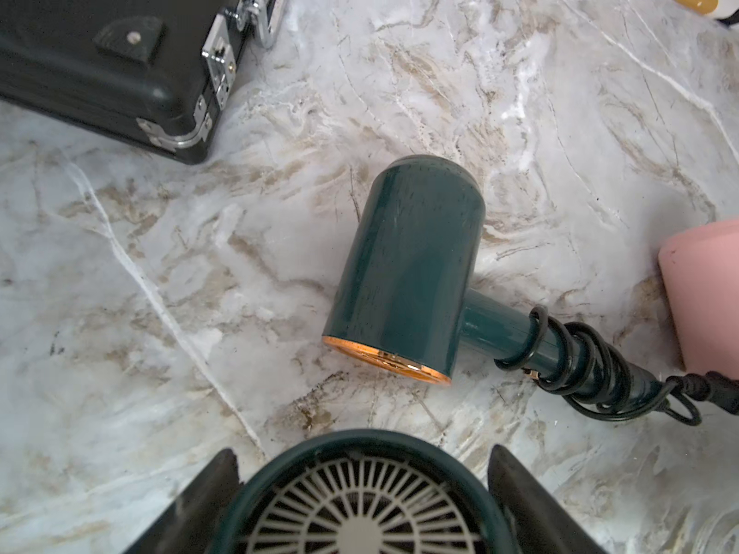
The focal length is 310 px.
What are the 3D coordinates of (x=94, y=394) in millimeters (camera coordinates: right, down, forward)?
(-158, 63, 174)

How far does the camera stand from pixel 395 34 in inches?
10.57

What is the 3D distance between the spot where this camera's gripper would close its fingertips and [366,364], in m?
0.12

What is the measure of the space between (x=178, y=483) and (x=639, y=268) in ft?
1.27

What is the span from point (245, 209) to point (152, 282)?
7.2cm

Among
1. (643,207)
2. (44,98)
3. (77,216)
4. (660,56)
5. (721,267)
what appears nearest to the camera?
(44,98)

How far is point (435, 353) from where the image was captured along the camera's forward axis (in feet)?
0.52

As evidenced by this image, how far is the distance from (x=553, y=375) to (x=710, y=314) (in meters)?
0.14

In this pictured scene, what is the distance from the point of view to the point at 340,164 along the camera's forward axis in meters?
0.23

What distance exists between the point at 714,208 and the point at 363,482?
1.437 ft

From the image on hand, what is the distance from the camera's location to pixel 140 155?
20.3 cm

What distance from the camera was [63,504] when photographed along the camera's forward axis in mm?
161

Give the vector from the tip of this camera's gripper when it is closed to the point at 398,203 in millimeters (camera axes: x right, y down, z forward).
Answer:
(17, -90, 76)

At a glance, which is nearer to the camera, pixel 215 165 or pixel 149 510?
pixel 149 510

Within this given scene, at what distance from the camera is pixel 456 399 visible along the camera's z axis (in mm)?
222

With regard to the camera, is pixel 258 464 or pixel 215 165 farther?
pixel 215 165

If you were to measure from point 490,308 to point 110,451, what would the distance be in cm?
23.3

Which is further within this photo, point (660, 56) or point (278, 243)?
point (660, 56)

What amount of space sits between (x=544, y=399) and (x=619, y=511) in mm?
99

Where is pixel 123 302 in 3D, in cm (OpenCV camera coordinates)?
(-15.0, 1.5, 18.6)

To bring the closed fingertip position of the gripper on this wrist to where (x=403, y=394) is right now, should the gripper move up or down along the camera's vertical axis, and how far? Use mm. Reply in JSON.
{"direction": "down", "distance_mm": 23}

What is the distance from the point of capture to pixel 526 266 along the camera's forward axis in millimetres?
256

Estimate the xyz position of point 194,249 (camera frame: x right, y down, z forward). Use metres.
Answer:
(-0.114, -0.017, 0.201)

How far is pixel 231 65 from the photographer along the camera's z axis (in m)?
0.19

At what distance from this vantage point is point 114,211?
0.19m

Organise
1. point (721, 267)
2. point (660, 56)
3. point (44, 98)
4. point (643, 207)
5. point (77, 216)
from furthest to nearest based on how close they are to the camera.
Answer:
point (660, 56)
point (643, 207)
point (721, 267)
point (77, 216)
point (44, 98)

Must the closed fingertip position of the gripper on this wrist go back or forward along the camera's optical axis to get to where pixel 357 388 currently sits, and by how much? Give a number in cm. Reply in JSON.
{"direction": "forward", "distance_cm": 11.5}
